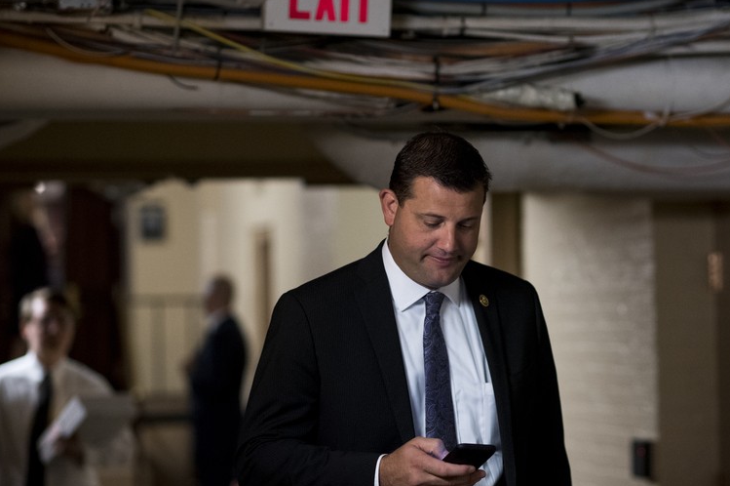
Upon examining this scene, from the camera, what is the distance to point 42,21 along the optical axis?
2573 millimetres

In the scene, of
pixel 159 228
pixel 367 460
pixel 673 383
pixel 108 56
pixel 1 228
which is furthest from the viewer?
pixel 159 228

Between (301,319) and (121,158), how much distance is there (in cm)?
260

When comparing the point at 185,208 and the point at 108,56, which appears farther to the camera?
the point at 185,208

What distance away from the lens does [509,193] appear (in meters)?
4.47

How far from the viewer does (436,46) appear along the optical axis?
271 centimetres

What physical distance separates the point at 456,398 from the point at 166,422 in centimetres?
773

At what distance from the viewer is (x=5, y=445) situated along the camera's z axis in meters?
4.05

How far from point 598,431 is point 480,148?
54.0 inches

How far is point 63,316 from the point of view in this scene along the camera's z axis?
14.1 ft

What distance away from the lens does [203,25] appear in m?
2.60

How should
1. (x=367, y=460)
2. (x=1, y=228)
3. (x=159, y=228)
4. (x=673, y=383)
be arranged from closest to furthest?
(x=367, y=460) < (x=673, y=383) < (x=1, y=228) < (x=159, y=228)

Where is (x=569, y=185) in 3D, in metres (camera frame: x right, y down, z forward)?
(0.61, -0.17, 3.11)

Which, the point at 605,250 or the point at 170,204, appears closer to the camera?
the point at 605,250

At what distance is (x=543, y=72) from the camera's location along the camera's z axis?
107 inches

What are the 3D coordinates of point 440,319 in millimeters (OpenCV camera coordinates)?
(150, 153, 2097)

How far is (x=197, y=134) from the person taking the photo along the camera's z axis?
442 centimetres

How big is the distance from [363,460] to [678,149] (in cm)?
161

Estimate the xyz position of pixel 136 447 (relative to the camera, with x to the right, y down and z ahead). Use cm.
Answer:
(-173, 155, 802)

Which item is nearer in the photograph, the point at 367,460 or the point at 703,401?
the point at 367,460

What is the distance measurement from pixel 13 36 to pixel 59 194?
29.9ft

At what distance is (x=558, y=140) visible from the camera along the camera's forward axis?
119 inches

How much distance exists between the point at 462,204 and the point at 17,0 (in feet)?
3.95
